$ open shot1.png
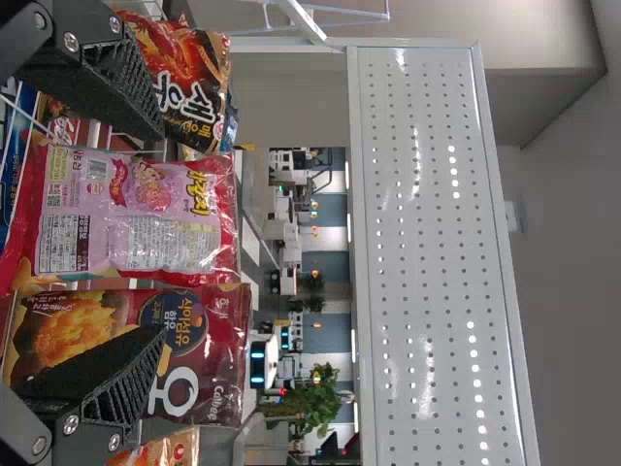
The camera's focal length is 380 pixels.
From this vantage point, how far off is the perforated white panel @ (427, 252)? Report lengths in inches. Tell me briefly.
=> Roughly 18.2 inches from the viewpoint.
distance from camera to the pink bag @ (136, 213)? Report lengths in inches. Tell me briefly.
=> Depth: 15.6 inches.
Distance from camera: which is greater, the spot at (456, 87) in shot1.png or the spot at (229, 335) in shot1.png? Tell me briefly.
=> The spot at (456, 87) in shot1.png is deeper.
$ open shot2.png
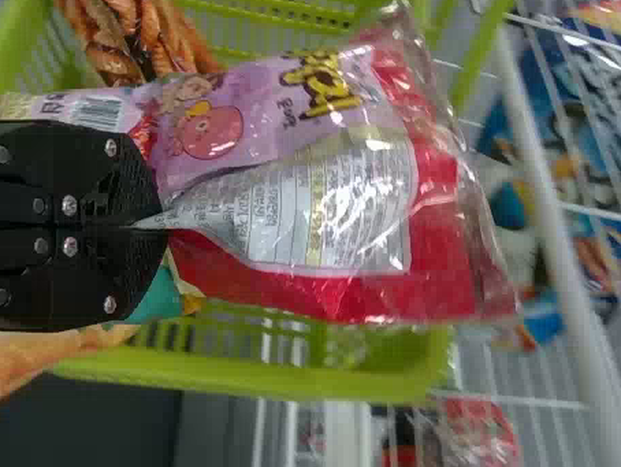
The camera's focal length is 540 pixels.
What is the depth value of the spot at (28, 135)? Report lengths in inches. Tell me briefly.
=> 4.6 inches or so.
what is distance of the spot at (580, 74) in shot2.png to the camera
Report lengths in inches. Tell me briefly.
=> It's roughly 17.4 inches from the lens.
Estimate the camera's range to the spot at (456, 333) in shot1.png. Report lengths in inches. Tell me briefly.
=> Close to 17.3 inches.
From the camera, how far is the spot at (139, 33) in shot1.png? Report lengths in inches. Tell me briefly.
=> Estimated at 17.0 inches.
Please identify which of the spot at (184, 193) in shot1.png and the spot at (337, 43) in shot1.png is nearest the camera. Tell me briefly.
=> That's the spot at (184, 193) in shot1.png.
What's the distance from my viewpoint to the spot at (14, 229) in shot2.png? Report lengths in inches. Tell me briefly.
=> The depth is 4.5 inches.
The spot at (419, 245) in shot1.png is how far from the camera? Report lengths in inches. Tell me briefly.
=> The camera is 18.3 inches from the spot at (419, 245) in shot1.png.
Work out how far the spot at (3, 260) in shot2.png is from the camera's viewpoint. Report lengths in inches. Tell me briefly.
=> Depth: 4.4 inches.
